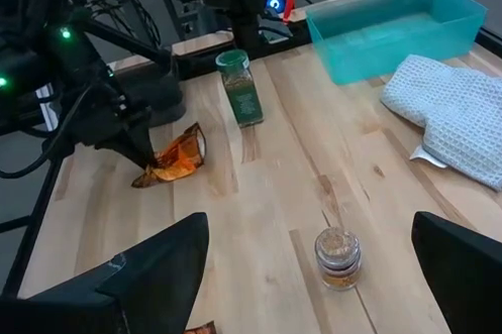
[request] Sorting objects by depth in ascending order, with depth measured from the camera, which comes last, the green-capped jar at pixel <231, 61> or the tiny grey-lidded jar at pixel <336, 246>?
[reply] The green-capped jar.
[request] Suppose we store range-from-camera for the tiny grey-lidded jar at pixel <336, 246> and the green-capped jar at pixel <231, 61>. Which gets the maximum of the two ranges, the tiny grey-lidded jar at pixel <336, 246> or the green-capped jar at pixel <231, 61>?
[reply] The green-capped jar.
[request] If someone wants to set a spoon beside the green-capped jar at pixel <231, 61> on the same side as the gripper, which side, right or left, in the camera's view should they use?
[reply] Right.
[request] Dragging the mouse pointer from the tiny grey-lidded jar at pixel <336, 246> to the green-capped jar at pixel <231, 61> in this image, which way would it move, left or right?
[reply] Left.
